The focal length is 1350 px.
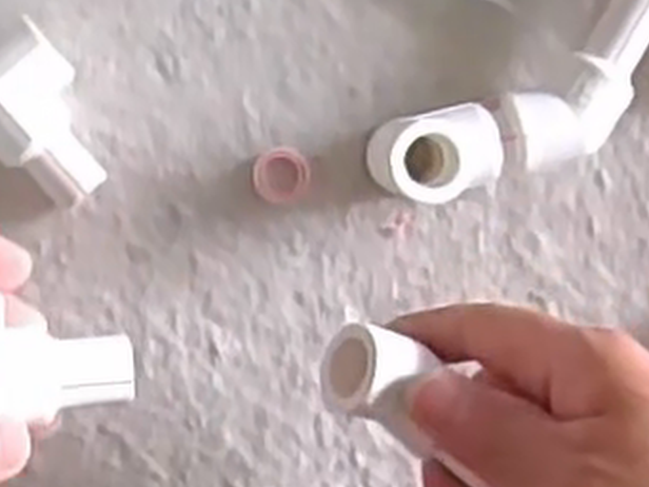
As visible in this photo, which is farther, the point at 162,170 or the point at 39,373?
the point at 162,170

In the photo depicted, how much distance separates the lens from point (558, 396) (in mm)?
412

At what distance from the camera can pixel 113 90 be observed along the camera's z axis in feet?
1.670

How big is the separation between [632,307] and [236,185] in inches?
6.38

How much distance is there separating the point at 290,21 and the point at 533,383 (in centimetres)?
17.8

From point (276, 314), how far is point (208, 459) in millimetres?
61

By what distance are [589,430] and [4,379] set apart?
0.166 metres

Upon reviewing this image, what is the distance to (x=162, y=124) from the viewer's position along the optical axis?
51.2 centimetres

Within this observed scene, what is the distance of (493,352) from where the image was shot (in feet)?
1.419

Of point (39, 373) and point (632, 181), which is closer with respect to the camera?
point (39, 373)

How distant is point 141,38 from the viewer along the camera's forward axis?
510 mm

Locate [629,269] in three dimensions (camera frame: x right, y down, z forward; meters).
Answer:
(0.119, 0.010, 0.534)

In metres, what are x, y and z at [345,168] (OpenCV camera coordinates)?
(0.008, -0.029, 0.520)

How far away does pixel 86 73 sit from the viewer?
50.8 cm

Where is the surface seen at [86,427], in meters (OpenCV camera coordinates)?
(-0.090, 0.069, 0.510)

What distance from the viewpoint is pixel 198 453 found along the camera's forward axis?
1.696 feet

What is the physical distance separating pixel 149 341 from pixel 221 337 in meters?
0.027

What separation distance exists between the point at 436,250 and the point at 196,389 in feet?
0.349

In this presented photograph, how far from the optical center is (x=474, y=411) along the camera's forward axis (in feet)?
1.372

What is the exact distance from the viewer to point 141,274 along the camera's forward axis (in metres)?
0.512
